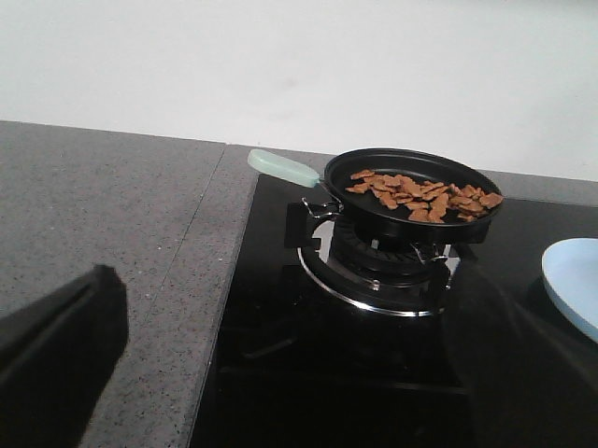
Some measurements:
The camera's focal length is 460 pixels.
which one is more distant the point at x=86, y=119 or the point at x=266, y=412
the point at x=86, y=119
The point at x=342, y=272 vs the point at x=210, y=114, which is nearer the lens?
the point at x=342, y=272
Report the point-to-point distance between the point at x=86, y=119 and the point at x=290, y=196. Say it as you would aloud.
thirty-five centimetres
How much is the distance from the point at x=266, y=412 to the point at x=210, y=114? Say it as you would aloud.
forty-eight centimetres
